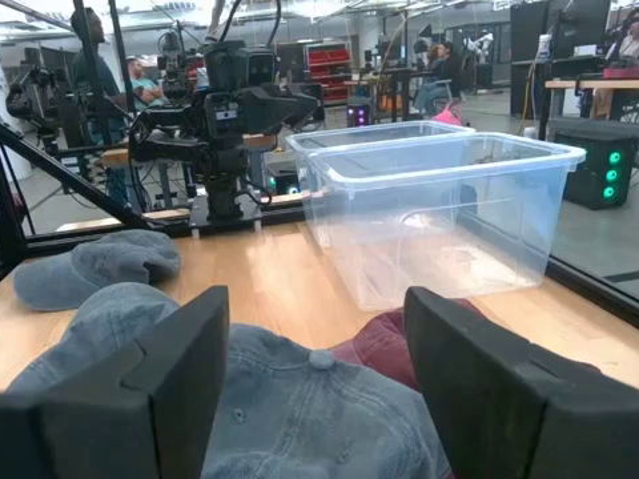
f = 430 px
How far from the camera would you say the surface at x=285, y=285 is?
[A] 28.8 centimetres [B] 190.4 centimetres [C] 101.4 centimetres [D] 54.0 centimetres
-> D
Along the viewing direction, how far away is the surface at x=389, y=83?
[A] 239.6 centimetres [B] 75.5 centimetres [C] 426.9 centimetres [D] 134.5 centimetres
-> C
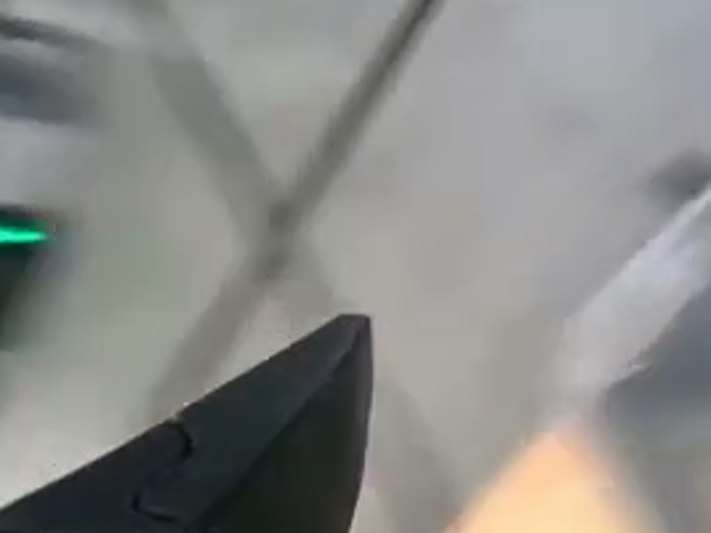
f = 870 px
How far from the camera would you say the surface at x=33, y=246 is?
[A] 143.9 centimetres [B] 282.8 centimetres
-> B
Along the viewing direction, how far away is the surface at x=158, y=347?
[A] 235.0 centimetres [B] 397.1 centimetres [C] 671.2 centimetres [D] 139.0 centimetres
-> A
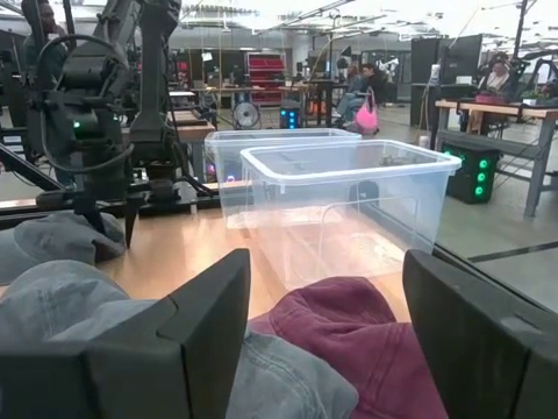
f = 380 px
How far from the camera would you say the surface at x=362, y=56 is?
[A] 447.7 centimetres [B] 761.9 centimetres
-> A
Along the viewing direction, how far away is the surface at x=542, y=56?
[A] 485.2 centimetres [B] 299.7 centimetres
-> B
